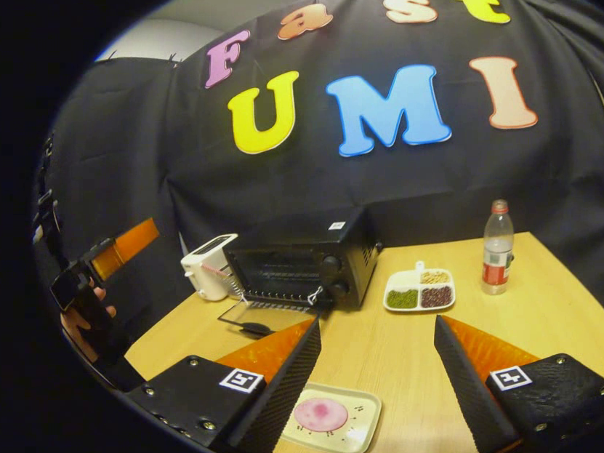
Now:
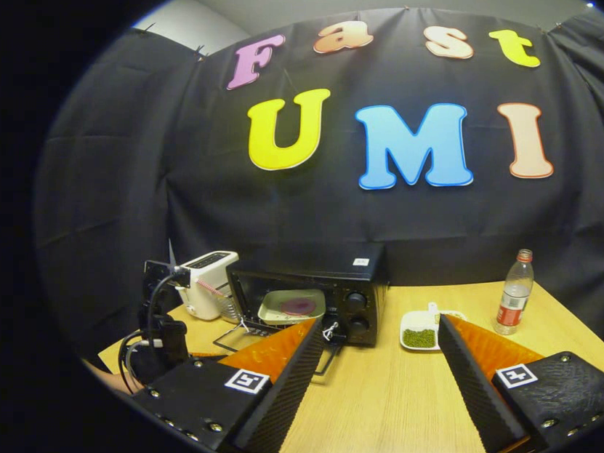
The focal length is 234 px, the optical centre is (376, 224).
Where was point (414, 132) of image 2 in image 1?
[385, 96]
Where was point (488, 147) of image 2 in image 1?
[463, 101]
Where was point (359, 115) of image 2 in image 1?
[329, 89]
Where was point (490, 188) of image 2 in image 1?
[471, 142]
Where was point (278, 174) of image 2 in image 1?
[263, 156]
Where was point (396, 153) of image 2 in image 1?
[370, 118]
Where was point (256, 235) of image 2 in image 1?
[253, 215]
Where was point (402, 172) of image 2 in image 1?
[378, 136]
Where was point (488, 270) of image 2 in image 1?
[478, 224]
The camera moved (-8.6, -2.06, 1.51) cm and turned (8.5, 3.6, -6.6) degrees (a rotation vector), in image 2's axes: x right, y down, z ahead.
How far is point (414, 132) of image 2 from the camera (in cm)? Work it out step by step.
Same point in image 1: (385, 96)
Lens distortion: too large to triangulate
Estimated depth ≈ 64.9 cm
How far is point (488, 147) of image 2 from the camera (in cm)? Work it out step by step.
Same point in image 1: (463, 101)
Lens distortion: too large to triangulate
Estimated depth ≈ 62.7 cm
